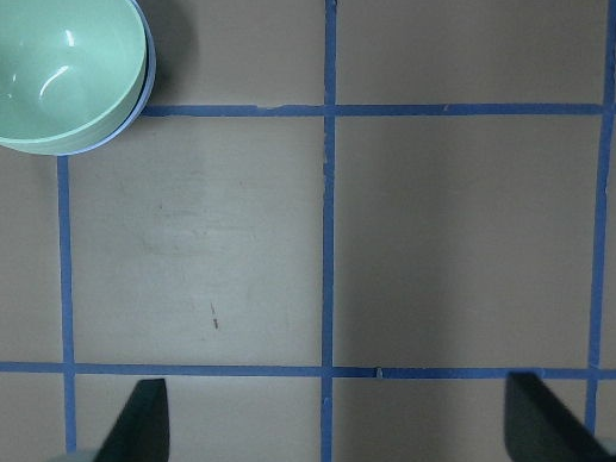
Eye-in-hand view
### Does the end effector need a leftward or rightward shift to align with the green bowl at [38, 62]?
Looks like left.

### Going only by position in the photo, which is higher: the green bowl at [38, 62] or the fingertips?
In the photo, the green bowl at [38, 62] appears higher than the fingertips.

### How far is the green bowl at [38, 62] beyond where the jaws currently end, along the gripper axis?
It's 327 millimeters.

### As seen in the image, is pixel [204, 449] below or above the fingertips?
Pixel [204, 449] appears below the fingertips in the image.

